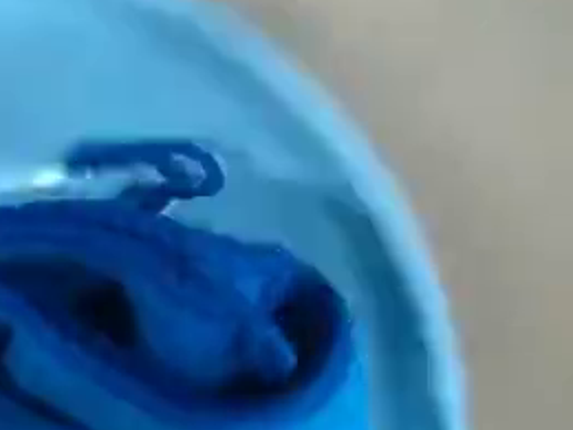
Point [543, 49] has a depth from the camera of 17.9 cm.
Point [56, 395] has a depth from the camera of 13.4 cm.
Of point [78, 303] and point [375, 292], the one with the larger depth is point [375, 292].
